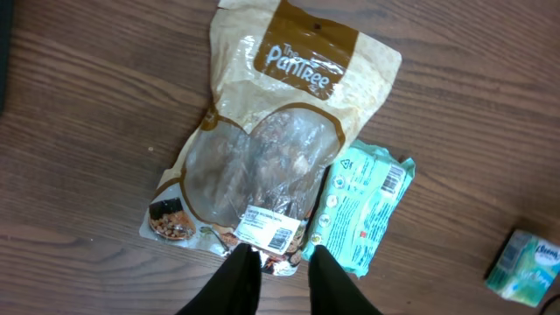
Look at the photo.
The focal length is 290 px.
Prompt: Should the hand be moved left or right to match up with the Pantree pouch near <304, 73>?
Response: right

Prompt: Should the jaws be shifted right to match up with the teal packet near <521, 276>? (Y/N)
Response: Y

Prompt: How much does the wrist need to advance for the fingertips to be even with the Pantree pouch near <304, 73>, in centimeters? Round it.
Response: 16 cm

Prompt: Along the gripper's pointing direction, how far is the fingertip plane from the teal packet near <521, 276>, in centimeters? Round it.
Response: 15 cm

